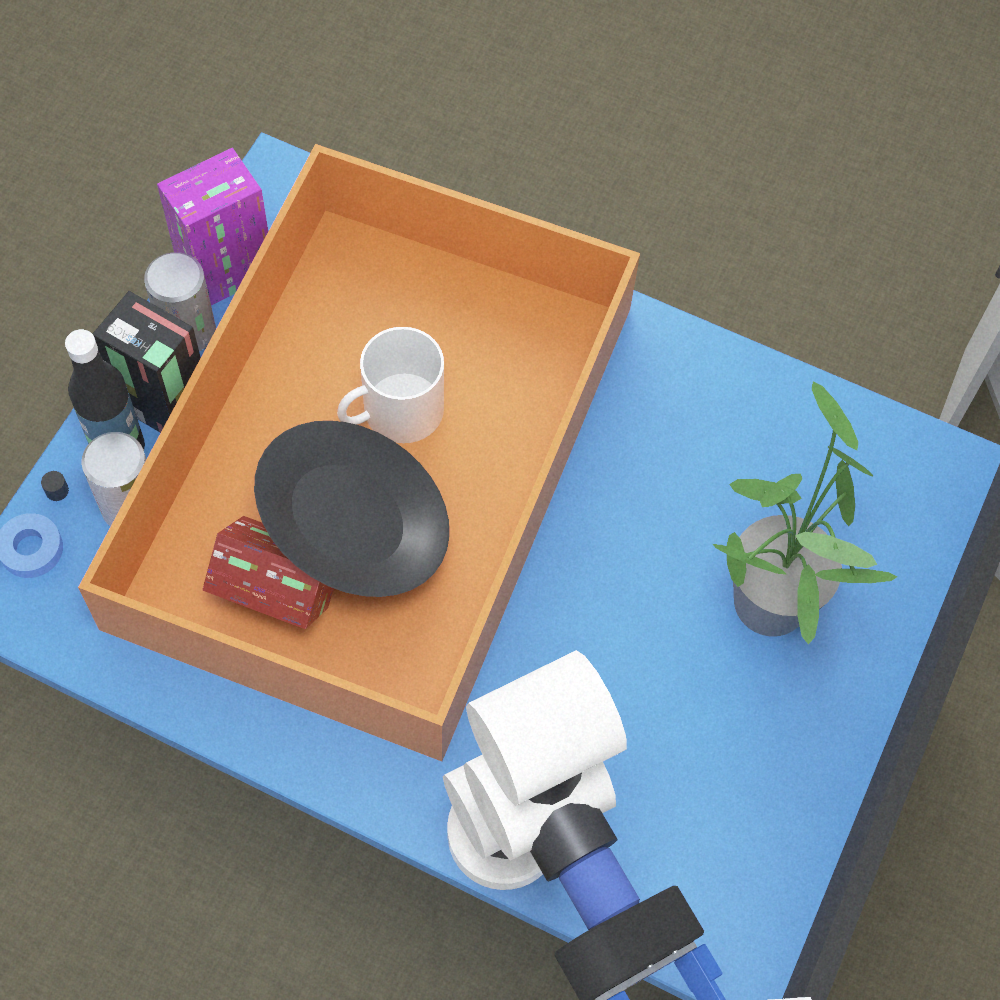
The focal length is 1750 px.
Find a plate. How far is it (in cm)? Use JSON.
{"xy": [351, 508], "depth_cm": 189.6}
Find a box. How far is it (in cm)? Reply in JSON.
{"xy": [263, 576], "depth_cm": 183.4}
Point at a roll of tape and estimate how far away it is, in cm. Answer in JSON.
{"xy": [37, 559], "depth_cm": 190.8}
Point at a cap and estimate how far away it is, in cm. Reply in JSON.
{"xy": [54, 485], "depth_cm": 194.0}
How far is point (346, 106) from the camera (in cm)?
298.8
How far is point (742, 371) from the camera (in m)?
2.056
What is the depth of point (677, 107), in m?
3.007
